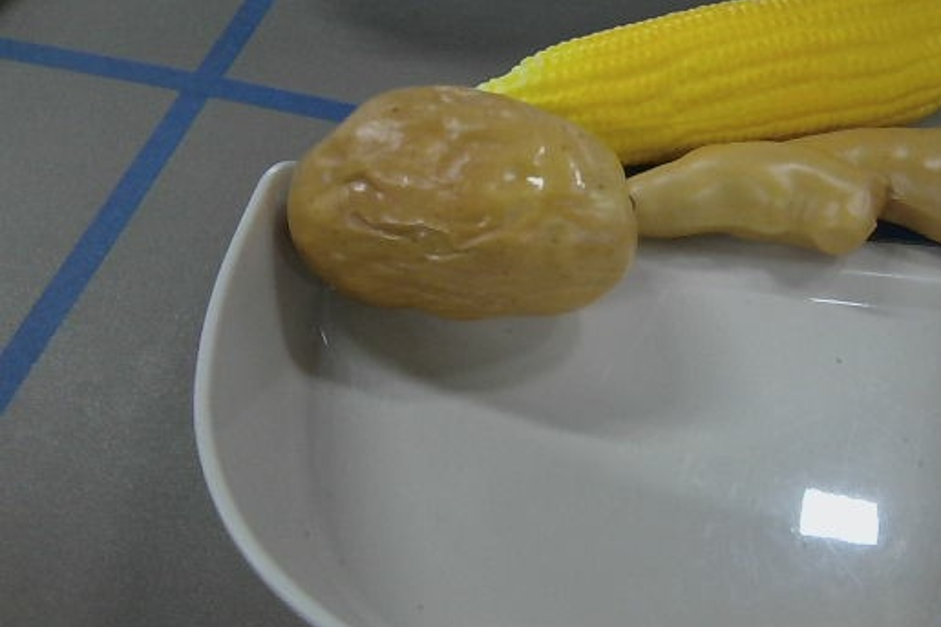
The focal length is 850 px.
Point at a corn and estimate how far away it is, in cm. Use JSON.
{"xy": [870, 52], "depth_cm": 27.5}
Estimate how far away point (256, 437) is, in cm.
21.7
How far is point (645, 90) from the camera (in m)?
0.262
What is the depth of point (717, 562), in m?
0.214
